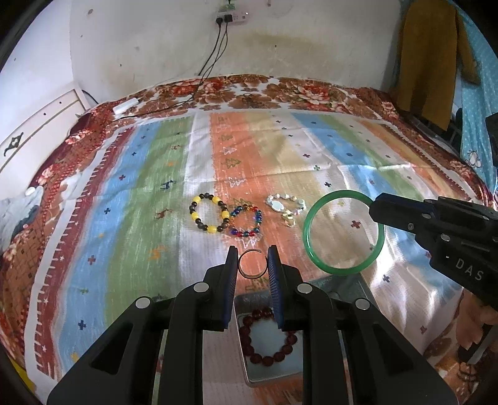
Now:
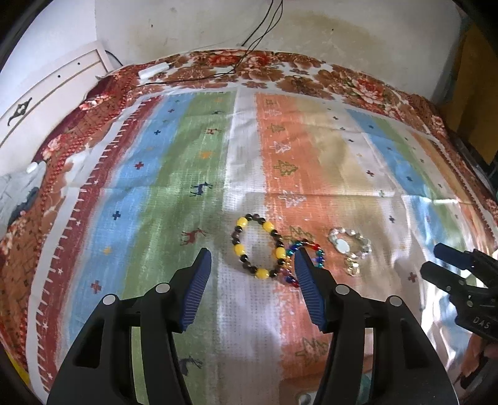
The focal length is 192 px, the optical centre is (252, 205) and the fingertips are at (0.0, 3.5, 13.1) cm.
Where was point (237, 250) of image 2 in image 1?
[193, 216]
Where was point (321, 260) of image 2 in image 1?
[259, 217]
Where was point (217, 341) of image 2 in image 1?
[179, 279]
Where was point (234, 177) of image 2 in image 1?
[191, 174]
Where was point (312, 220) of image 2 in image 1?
[252, 193]
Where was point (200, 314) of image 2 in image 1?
[168, 261]
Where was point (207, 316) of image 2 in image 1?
[172, 262]
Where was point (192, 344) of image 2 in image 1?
[160, 284]
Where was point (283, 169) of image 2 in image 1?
[229, 163]
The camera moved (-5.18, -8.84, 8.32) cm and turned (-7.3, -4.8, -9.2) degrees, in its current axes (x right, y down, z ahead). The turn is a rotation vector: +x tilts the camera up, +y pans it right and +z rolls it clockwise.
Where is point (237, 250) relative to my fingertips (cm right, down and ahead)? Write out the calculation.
Same point in image 1: (193, 216)
Lens distortion: small
Corrected for the turn = (193, 216) rotated by (7.3, 4.8, 9.2) degrees = (211, 183)
Parallax in y = 183 - 250 = -67 px
Pixels from centre = 183 - 205 = -22 px
Depth = (focal length * move down - pixels from centre * move ahead) / parallax = (192 * (-8.84) - (-22) * 8.32) / (-67) = (-1697.28 - (-183.04)) / (-67) = -1514.24 / (-67) = 22.6 cm
Right of the camera = (x - centre x) * depth / focal length = (237 - 252) * 22.6 / 192 = -1.8 cm
Down from the camera = (y - centre y) * depth / focal length = (250 - 205) * 22.6 / 192 = 5.3 cm
Offset = (right, down, depth) - fingertips = (-1.8, 5.3, 22.6) - (0.0, 3.5, 13.1) = (-1.8, 1.8, 9.5) cm
Between the fingers? no
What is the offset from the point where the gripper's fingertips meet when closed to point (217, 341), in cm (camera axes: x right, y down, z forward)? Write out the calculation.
Same point in image 1: (179, 279)
Lens distortion: too large to triangulate
Depth: about 16.1 cm
Right of the camera: about -3.7 cm
Down from the camera: about 14.2 cm
Offset = (right, down, depth) - fingertips = (-3.7, 14.2, 16.1) - (0.0, 3.5, 13.1) = (-3.7, 10.7, 3.0) cm
Between the fingers? no
